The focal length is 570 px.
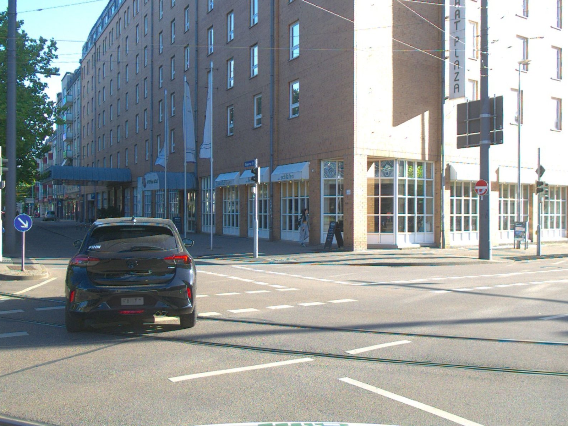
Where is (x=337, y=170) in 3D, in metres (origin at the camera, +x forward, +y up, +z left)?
(26.22, 1.84, -2.43)

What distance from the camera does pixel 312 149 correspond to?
26.8 meters

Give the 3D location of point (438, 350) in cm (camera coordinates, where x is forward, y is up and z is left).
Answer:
(652, -148, -175)

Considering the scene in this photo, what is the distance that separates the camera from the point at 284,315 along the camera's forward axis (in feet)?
29.8

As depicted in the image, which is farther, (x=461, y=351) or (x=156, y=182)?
(x=156, y=182)

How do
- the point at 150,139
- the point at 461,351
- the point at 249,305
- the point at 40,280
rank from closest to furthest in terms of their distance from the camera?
1. the point at 461,351
2. the point at 249,305
3. the point at 40,280
4. the point at 150,139

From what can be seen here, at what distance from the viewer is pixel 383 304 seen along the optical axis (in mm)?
10097

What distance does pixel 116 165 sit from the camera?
63.3 metres

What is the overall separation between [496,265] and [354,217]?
639 centimetres

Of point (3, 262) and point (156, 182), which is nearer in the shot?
point (3, 262)

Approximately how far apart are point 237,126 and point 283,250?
11.7 metres

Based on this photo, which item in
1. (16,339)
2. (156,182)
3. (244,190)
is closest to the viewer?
(16,339)

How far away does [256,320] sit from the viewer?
8.59m

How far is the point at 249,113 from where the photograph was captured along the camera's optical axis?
107 feet

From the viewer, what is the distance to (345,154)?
24.5 meters

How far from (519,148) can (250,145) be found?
14.1 meters

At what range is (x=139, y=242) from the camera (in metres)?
7.18

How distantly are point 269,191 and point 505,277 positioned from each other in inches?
688

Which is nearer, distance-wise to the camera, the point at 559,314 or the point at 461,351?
the point at 461,351

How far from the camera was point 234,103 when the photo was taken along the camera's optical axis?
34565 mm

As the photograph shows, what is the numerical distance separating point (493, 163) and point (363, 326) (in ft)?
77.6

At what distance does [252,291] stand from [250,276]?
3.17 metres

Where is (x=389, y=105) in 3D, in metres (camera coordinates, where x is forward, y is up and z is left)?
(25.17, 4.48, -4.64)
